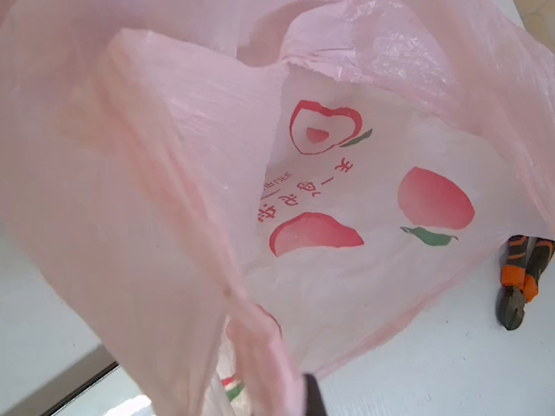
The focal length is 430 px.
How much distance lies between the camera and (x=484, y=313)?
42.1cm

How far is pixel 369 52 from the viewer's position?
0.773ft

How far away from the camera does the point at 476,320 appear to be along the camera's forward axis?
0.41 m

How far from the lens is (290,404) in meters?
0.09

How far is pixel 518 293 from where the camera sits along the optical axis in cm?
42.8

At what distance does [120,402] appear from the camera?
255mm

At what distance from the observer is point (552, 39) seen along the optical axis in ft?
2.04

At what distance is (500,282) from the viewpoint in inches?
17.38

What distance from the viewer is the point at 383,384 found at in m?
0.35
